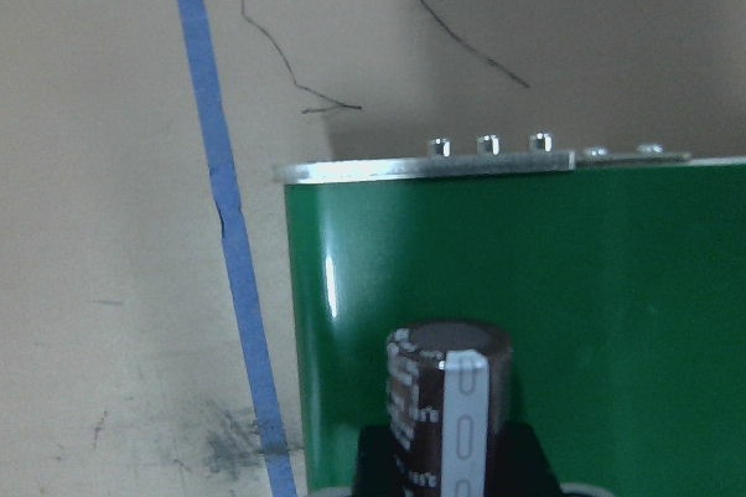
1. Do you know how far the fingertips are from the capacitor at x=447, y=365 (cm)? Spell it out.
Four centimetres
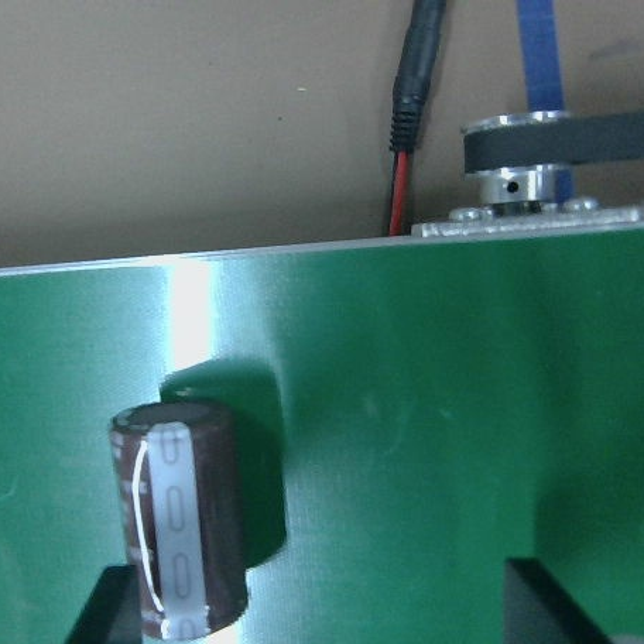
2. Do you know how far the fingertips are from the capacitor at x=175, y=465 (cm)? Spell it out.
Five centimetres
